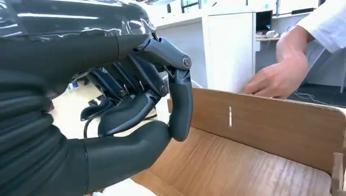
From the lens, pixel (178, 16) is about 0.426 m away.
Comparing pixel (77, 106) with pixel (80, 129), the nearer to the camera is pixel (80, 129).
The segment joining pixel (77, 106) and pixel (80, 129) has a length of 0.211 m.
